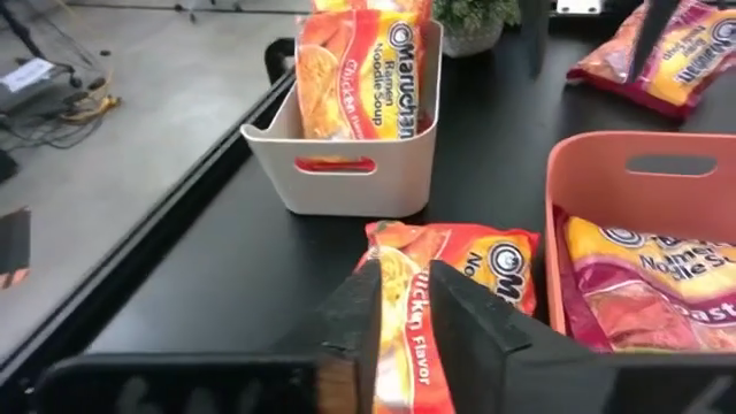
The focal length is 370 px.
Q: Suppose the red Maruchan packet at (x=691, y=58) and the orange noodle packet at (x=359, y=46) swapped spots. In the image, which side of the red Maruchan packet at (x=691, y=58) would the orange noodle packet at (x=359, y=46) then be on: right or left?
A: right
Q: In 'from the camera, the orange noodle packet at (x=359, y=46) is on the ___ of the red Maruchan packet at (x=691, y=58)', which option is incorrect, right or left?
A: right
